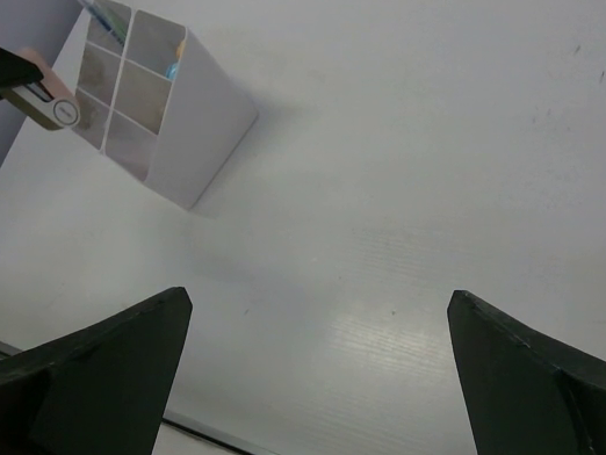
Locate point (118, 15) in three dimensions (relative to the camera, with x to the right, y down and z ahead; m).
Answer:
(-0.208, -0.240, 0.535)

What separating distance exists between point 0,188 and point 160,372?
2.462ft

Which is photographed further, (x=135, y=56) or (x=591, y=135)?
(x=135, y=56)

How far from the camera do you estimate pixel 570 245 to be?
33.2 centimetres

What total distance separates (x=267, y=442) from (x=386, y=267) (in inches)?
7.11

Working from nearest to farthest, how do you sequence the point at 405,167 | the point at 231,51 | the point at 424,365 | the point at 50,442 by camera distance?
1. the point at 50,442
2. the point at 424,365
3. the point at 405,167
4. the point at 231,51

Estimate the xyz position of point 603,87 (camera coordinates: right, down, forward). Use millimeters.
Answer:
(252, -118, 366)

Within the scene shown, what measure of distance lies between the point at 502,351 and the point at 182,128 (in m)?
0.42

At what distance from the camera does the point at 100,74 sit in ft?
1.89

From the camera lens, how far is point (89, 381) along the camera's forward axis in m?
0.09

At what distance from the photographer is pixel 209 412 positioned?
41.9cm

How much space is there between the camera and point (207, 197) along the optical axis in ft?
1.73

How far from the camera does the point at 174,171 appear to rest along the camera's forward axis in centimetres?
48.7

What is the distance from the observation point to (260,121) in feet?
1.75

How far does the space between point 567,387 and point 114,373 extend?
3.60 inches

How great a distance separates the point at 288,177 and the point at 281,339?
0.557ft

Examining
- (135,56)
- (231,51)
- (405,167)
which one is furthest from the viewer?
(231,51)

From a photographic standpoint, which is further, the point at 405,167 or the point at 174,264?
the point at 174,264

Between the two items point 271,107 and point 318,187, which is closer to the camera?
point 318,187

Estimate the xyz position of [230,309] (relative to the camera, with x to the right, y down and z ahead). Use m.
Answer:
(-0.071, 0.081, 0.452)

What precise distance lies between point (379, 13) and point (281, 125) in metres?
0.17

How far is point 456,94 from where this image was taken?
0.43 meters

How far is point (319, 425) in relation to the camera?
1.207 feet
